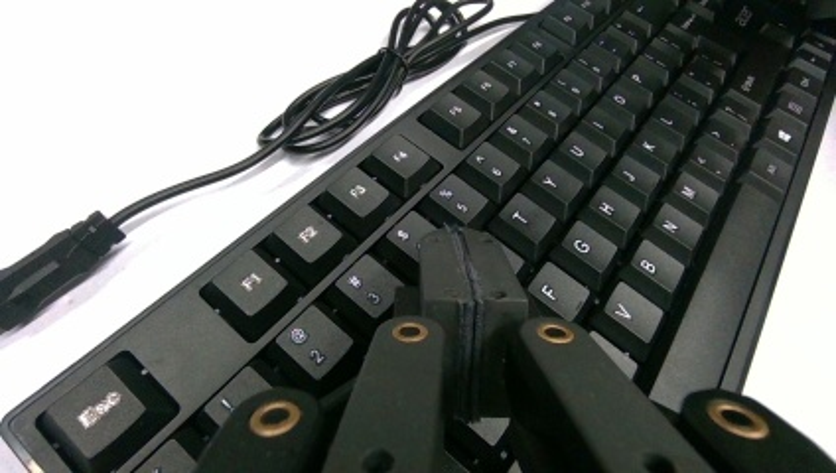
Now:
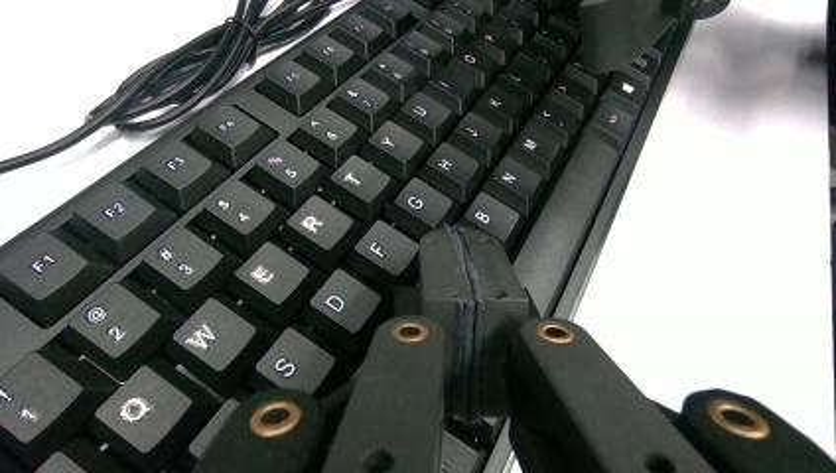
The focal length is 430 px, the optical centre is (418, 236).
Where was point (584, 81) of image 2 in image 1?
[737, 127]
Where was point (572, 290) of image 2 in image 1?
[741, 354]
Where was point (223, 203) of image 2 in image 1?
[403, 234]
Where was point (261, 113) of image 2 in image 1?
[426, 145]
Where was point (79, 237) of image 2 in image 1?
[273, 256]
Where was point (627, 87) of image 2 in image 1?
[784, 135]
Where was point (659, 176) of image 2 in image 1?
[814, 231]
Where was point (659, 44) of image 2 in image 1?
[810, 88]
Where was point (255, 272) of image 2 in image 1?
hidden
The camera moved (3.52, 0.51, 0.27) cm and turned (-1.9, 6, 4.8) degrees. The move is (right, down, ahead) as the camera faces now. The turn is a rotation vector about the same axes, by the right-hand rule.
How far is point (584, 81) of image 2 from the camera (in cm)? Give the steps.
Same point in image 1: (737, 127)
Lens distortion: small
Corrected for the turn = (737, 127) rotated by (1.9, -6, -4.8) degrees = (665, 96)
Parallax in x = 665 − 584 = 81 px
Pixels from centre = 665 − 418 = 247 px
Depth = (focal length × move right − pixels from centre × move ahead) / parallax = (430 × 3.52 − 247 × 0.27) / 81 = (1513.6 − 66.69) / 81 = 1446.91 / 81 = 17.9 cm
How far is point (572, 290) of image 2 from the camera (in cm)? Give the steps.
Same point in image 1: (741, 354)
Lens distortion: small
Corrected for the turn = (741, 354) rotated by (1.9, -6, -4.8) degrees = (681, 308)
Parallax in x = 681 − 572 = 109 px
Pixels from centre = 681 − 418 = 263 px
Depth = (focal length × move right − pixels from centre × move ahead) / parallax = (430 × 3.52 − 263 × 0.27) / 109 = (1513.6 − 71.01) / 109 = 1442.59 / 109 = 13.2 cm
